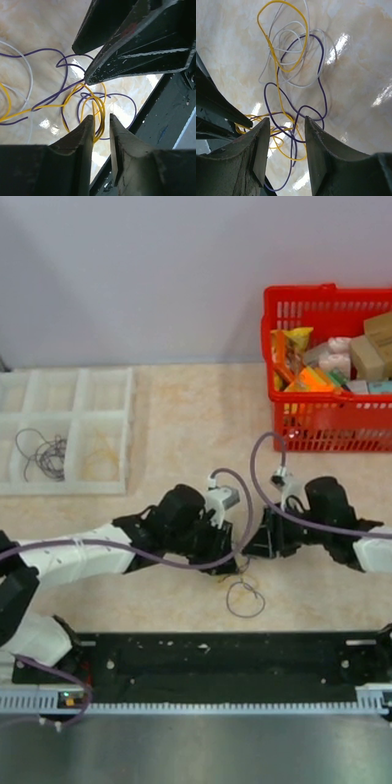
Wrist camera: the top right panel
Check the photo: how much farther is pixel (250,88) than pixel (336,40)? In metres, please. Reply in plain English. My estimate is 0.11 m.
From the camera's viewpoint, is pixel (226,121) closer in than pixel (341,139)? No.
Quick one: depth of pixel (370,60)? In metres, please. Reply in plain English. The camera is 0.15 m from pixel (370,60).
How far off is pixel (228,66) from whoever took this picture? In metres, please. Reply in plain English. 0.32 m from the camera.
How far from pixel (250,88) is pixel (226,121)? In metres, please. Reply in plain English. 0.11 m or so.
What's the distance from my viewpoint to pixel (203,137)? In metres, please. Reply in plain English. Its depth is about 0.16 m.
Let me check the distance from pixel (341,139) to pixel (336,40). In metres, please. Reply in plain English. 0.10 m
